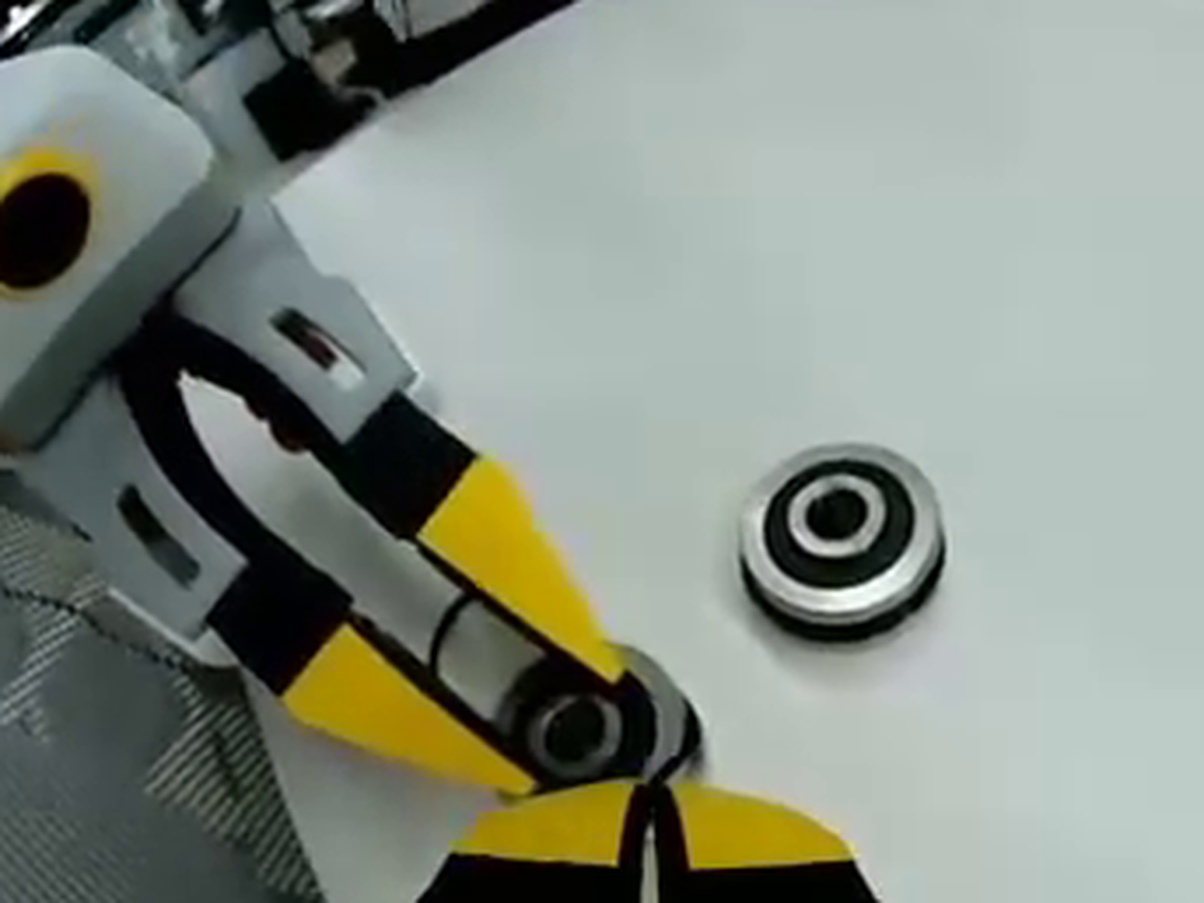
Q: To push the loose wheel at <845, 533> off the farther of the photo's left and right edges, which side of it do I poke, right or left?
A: right
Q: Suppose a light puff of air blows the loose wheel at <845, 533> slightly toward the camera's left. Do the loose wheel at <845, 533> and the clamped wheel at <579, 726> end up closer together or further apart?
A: closer together
